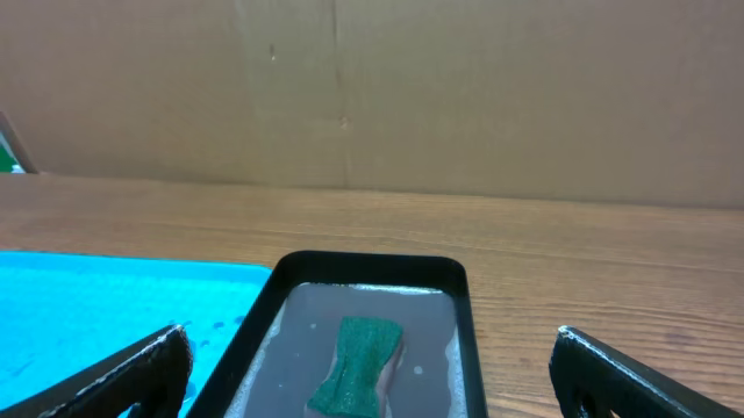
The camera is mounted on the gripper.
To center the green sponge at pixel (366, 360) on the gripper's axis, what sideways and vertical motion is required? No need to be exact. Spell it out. Left zero inches; down six inches
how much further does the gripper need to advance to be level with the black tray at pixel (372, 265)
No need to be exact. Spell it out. Ten inches
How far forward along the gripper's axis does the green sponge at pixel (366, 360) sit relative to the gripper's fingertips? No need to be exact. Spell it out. Six inches
